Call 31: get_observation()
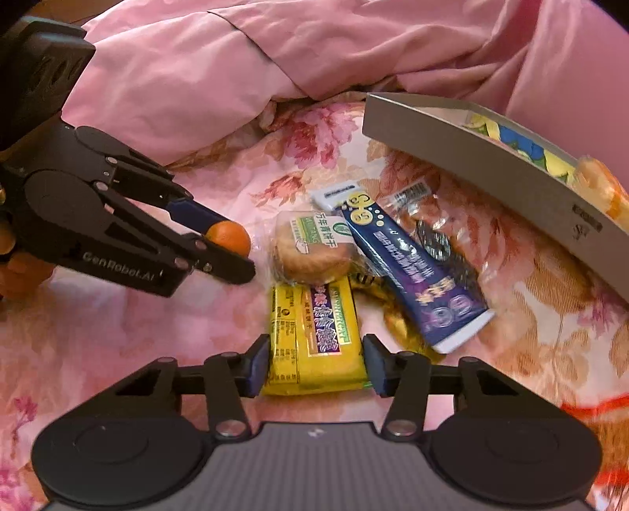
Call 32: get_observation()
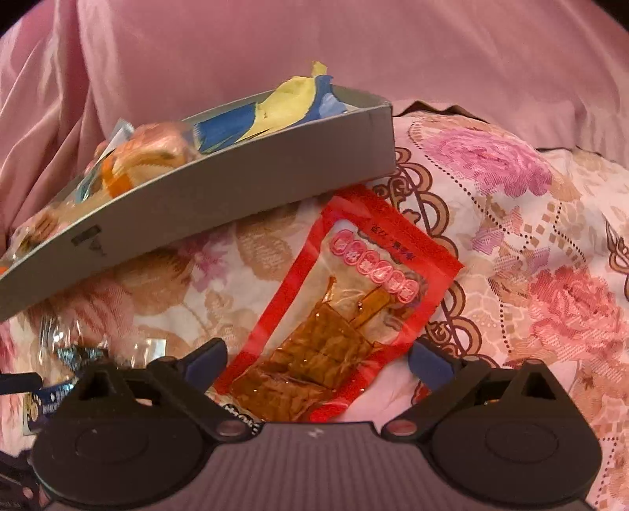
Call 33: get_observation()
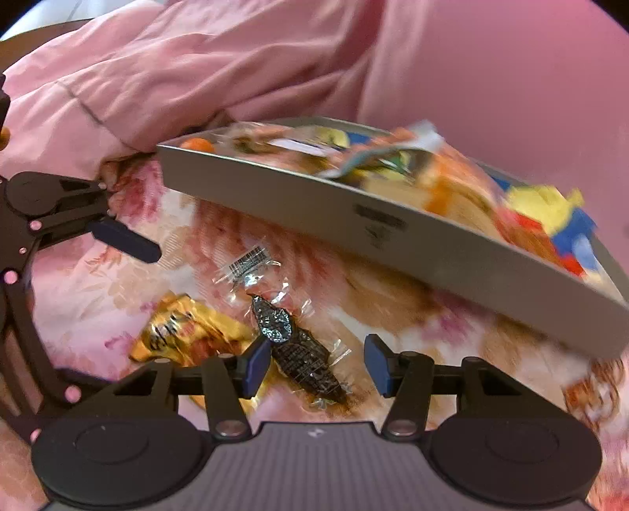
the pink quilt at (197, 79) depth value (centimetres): 26.8
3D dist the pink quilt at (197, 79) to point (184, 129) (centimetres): 6.5
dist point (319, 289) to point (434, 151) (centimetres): 10.6
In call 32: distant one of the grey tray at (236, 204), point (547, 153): point (547, 153)
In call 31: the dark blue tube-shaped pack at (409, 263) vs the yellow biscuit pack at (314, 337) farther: dark blue tube-shaped pack
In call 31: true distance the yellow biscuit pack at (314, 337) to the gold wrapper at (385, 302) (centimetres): 7.0
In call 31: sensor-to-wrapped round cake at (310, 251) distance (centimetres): 14.2
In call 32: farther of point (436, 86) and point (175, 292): point (436, 86)
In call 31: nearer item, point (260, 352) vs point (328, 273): point (260, 352)
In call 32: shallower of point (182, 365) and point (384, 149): point (182, 365)
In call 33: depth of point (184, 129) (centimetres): 29.3
